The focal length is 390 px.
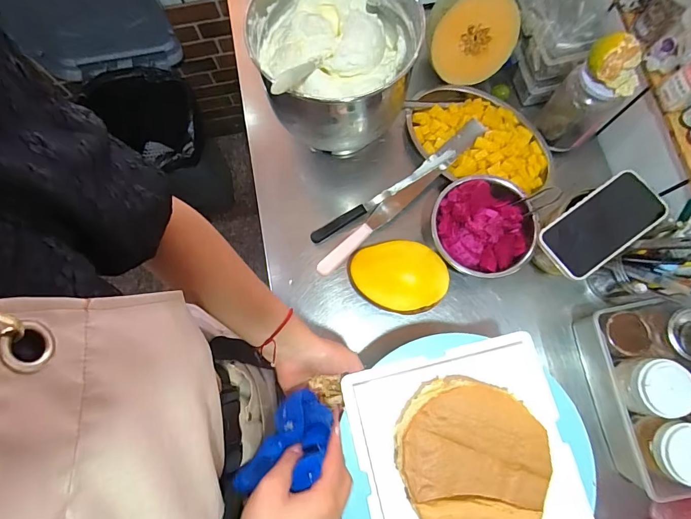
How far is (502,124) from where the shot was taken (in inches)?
26.37

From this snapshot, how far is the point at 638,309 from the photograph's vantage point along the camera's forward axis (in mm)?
564

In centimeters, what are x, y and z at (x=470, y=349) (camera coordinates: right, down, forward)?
(15.2, 10.9, 47.6)

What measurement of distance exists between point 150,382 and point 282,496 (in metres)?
0.187

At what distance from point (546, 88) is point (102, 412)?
0.761m

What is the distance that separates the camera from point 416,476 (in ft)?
1.289

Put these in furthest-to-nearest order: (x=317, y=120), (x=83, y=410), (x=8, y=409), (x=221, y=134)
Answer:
1. (x=221, y=134)
2. (x=317, y=120)
3. (x=83, y=410)
4. (x=8, y=409)

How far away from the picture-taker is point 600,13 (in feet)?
2.065

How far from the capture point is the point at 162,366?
0.762 feet

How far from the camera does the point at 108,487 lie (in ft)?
0.625

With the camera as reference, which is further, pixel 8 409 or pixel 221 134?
pixel 221 134

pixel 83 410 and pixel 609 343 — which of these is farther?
pixel 609 343

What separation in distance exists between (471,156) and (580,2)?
1.026ft

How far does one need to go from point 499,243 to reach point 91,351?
52.4 cm

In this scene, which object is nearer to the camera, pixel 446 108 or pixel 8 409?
pixel 8 409

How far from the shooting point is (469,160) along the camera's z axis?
0.634 meters

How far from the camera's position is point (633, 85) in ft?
1.776

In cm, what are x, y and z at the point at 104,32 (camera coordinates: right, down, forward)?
(-60.8, -57.2, 98.8)

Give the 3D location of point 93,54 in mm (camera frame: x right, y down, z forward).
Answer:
(-663, -539, 1030)

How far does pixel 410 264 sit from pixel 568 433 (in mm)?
283

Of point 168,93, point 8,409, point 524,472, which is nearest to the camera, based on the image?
point 8,409

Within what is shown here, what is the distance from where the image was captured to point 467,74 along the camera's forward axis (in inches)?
26.91

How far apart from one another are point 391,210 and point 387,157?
0.346 feet
